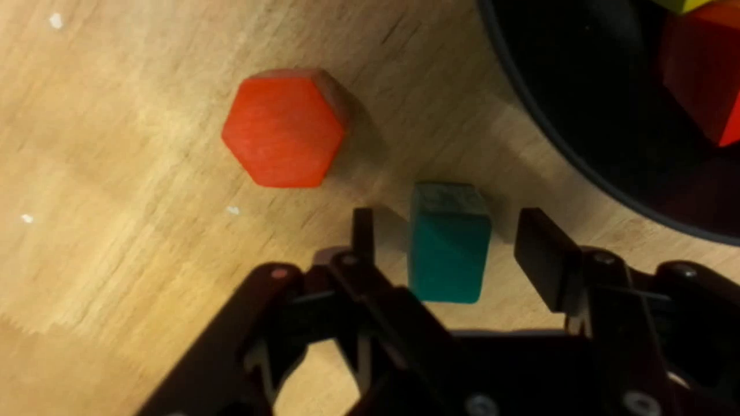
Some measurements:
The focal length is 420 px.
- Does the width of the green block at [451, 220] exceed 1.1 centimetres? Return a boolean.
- True
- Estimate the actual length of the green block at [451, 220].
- About 4.4 centimetres, I think.
